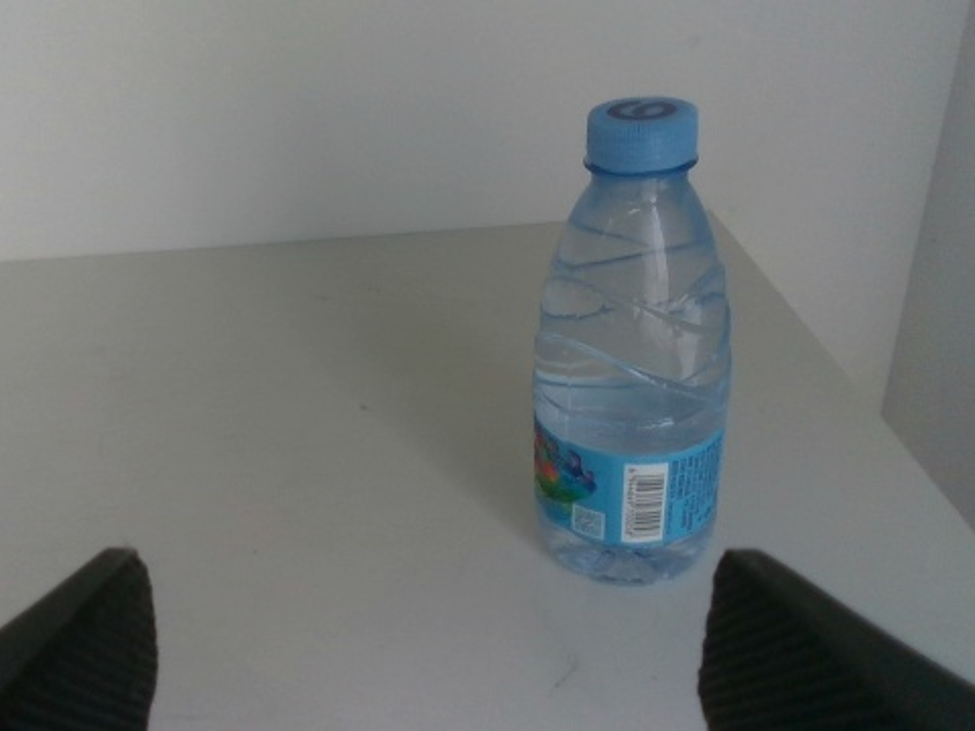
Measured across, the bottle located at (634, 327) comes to 0.06 m.
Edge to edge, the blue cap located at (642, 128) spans 0.03 m.
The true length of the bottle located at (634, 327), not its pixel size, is 0.17 m.
